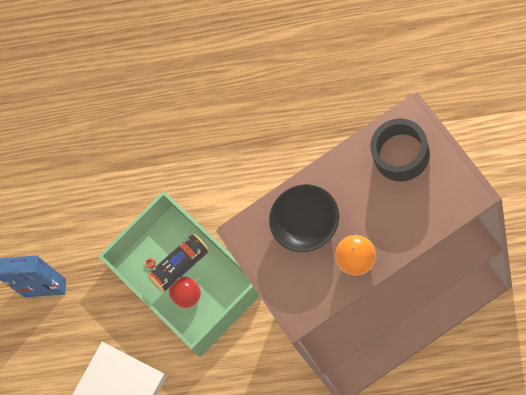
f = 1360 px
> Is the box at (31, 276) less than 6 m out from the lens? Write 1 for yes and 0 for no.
1
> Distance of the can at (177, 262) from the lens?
2.86 m
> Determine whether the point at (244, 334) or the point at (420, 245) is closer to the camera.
the point at (420, 245)
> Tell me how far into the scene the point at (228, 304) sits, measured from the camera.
2.91 m
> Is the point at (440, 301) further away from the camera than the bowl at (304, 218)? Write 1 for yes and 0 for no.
1
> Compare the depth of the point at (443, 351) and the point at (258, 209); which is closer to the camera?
the point at (258, 209)
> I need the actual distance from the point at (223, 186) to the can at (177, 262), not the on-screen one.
0.24 m
